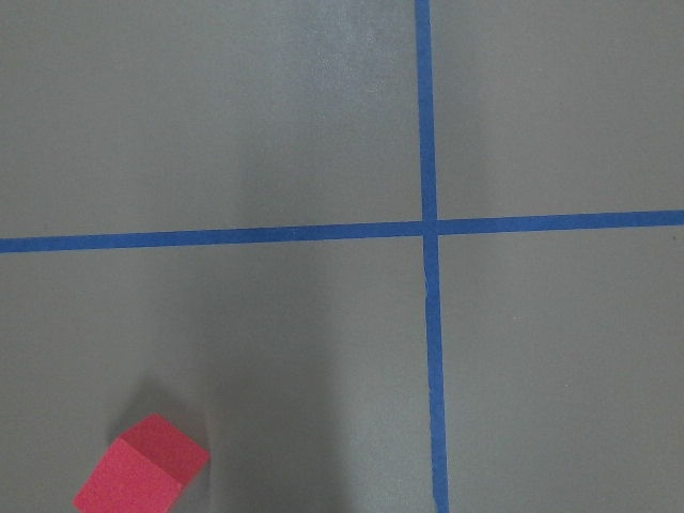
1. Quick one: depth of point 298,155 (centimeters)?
34.0 centimeters.
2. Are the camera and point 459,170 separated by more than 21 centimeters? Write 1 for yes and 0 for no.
1
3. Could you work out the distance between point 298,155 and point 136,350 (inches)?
7.0 inches.
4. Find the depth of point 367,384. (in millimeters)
335 millimeters.
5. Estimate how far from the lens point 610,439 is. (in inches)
12.8 inches.
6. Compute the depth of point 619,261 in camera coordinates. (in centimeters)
32.7 centimeters.
